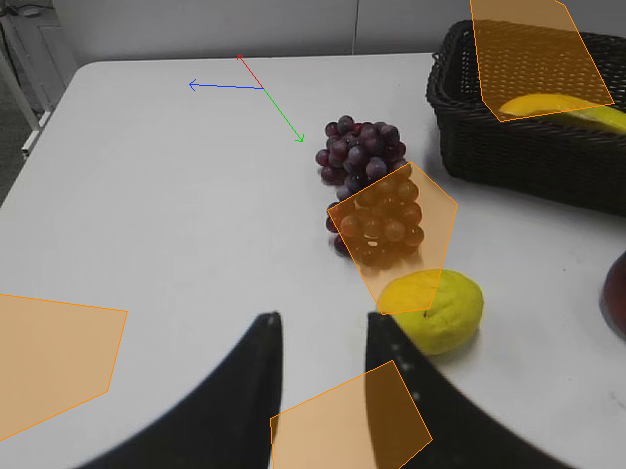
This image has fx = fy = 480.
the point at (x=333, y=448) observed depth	31.1 centimetres
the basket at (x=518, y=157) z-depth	42.1 centimetres
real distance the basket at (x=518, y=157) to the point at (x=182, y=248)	30.6 centimetres
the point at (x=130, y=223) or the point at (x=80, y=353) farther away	The point at (x=130, y=223)
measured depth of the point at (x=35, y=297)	40.2 centimetres
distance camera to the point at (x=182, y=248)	42.9 centimetres
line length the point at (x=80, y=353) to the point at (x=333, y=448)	20.2 centimetres
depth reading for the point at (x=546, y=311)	37.1 centimetres
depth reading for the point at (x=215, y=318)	37.9 centimetres
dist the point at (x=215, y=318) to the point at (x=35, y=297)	15.5 centimetres
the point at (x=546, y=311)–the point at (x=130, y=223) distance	36.5 centimetres
